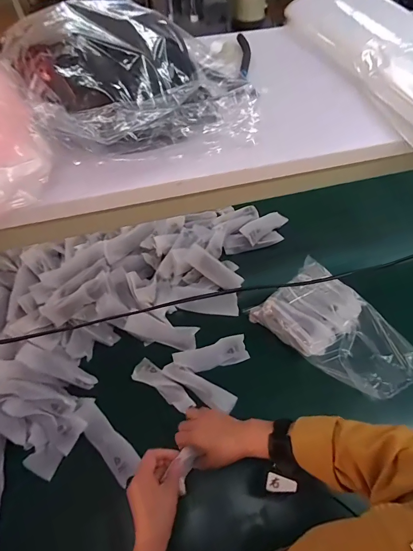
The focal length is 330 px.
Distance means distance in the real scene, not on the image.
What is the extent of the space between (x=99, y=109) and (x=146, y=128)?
43 millimetres

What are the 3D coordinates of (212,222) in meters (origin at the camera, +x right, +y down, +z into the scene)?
(0.016, -0.142, 0.890)

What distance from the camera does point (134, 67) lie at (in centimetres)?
30.1

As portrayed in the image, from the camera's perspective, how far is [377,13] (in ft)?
1.443

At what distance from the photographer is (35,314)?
69.0cm

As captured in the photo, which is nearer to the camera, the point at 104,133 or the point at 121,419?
the point at 104,133

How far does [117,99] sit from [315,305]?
1.827 ft

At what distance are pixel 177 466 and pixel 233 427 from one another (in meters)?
0.102

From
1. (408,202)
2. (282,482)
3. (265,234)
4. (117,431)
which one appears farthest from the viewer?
(408,202)

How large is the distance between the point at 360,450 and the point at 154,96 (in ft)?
1.459

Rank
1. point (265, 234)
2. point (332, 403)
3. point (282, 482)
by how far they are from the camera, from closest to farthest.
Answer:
point (282, 482) < point (332, 403) < point (265, 234)

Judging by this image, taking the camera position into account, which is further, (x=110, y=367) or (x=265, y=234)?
(x=265, y=234)

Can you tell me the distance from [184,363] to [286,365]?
8.77 inches

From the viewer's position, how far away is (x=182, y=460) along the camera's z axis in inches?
20.30

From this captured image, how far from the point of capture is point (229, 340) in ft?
2.326

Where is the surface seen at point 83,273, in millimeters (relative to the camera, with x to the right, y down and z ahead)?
(-272, -3, 738)

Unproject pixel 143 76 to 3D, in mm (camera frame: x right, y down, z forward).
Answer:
(-58, -181, 304)

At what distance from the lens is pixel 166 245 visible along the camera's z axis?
785 mm

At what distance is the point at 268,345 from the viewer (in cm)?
74.0

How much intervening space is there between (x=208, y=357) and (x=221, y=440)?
8.04 inches

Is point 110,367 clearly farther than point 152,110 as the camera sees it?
Yes

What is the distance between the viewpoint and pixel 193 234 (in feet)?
2.703

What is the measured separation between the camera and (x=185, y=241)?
2.635 ft
